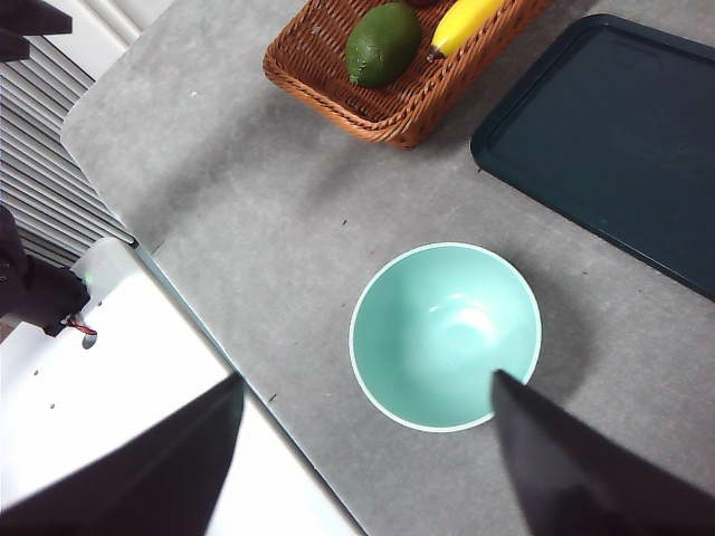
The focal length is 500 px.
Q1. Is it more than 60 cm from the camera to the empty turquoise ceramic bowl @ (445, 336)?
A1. No

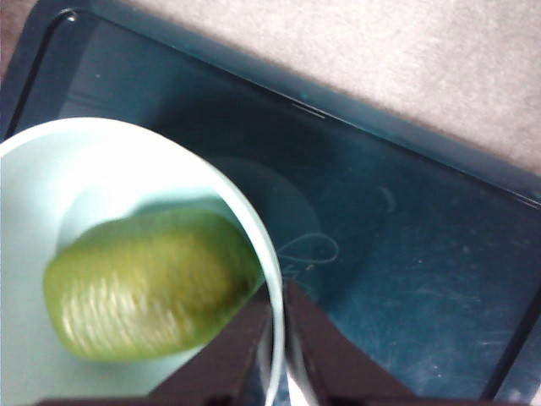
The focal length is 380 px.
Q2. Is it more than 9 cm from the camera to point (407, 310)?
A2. Yes

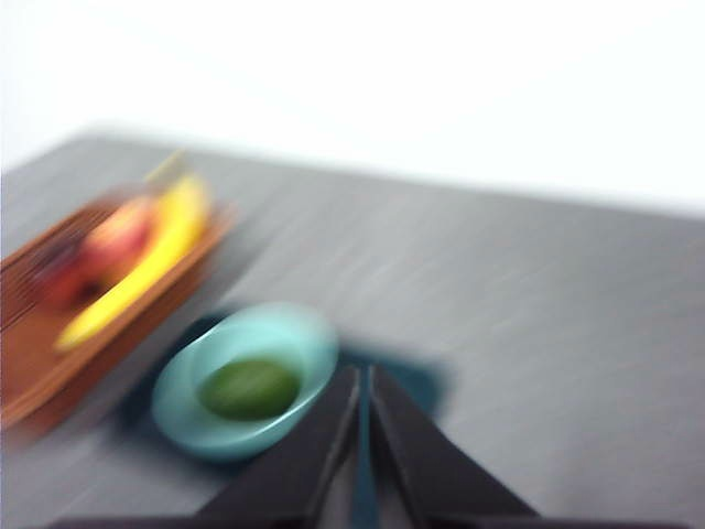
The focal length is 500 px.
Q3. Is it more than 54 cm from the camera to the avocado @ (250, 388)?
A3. No

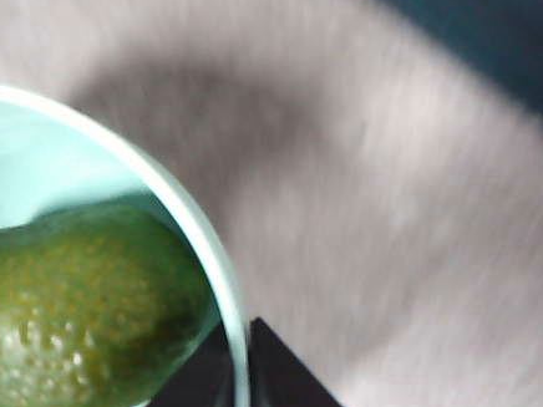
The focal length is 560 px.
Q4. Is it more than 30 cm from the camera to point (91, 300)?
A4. No

